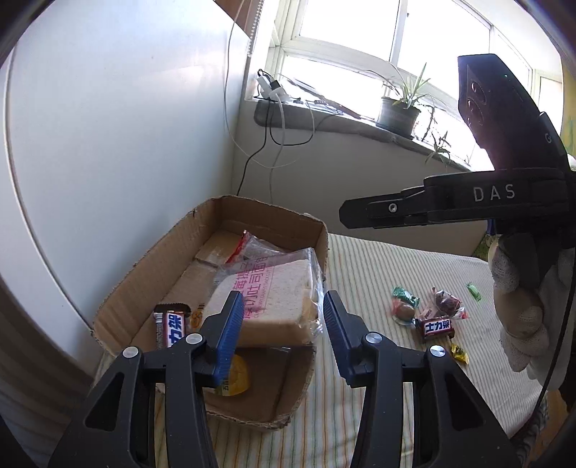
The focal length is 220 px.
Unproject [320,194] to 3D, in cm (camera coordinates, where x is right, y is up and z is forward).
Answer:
(11.7, 14.0, 68.5)

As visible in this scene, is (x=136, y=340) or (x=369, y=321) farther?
(x=369, y=321)

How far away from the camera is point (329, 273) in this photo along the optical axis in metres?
0.312

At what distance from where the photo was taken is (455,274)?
35.7cm

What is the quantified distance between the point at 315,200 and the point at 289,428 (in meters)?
0.633

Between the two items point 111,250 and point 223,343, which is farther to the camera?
point 111,250

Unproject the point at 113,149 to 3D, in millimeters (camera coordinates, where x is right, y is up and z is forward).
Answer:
(-156, 83, 147)

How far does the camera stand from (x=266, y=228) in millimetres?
327

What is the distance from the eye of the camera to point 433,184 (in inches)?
2.90

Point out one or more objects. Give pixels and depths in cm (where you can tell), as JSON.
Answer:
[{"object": "striped bed", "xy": [396, 266], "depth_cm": 34.9}, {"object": "bagged bread", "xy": [274, 306]}, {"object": "cardboard box", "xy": [144, 274], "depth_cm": 18.7}]

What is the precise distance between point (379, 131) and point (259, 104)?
0.365 meters

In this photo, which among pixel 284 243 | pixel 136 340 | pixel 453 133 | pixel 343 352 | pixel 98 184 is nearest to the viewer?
pixel 343 352

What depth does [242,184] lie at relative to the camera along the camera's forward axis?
0.669m

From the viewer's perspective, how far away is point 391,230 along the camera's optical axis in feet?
2.472

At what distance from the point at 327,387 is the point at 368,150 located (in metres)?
0.633

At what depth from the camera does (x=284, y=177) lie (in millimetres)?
654

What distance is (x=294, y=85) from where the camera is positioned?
874 mm

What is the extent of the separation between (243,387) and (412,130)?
801mm
